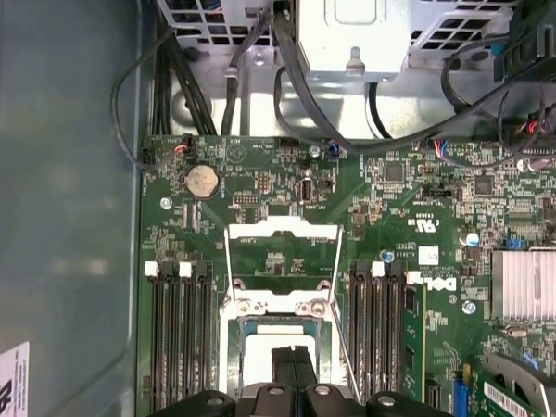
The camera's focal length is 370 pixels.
point (155, 68) distance from lens:
25.2 centimeters
point (33, 57) z-depth:
13.3 centimeters
point (496, 334) depth value:
23.4 centimeters
